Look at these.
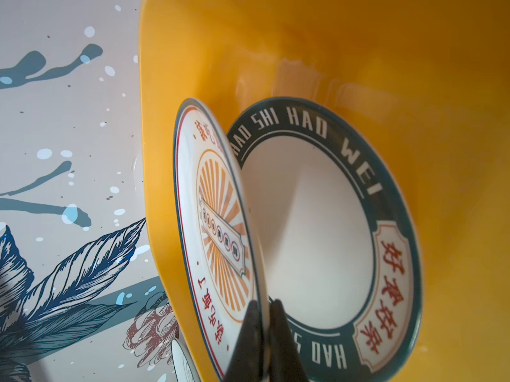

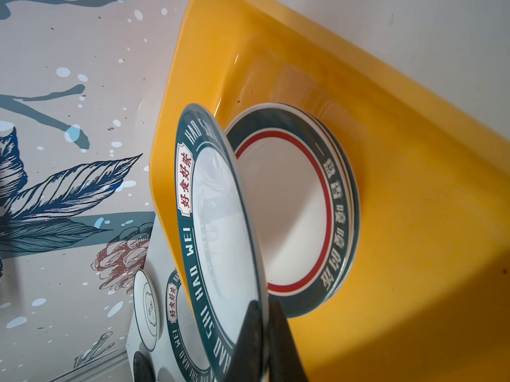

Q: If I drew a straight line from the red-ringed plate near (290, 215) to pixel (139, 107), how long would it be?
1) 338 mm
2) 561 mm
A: 1
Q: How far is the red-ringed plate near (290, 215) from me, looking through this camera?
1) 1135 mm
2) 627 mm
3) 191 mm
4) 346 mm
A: 3
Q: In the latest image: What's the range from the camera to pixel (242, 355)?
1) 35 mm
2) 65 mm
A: 2
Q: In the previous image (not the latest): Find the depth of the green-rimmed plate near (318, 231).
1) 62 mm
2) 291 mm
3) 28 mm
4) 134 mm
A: 4
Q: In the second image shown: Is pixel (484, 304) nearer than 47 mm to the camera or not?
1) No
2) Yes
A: 1
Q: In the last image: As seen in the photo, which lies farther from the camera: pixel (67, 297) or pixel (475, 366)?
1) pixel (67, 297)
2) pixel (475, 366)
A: 1
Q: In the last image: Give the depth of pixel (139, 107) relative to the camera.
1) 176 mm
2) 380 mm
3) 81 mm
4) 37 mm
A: 2
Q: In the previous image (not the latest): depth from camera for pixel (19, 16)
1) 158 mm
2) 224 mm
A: 2
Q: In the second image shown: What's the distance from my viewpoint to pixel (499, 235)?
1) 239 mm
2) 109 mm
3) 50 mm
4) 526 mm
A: 2
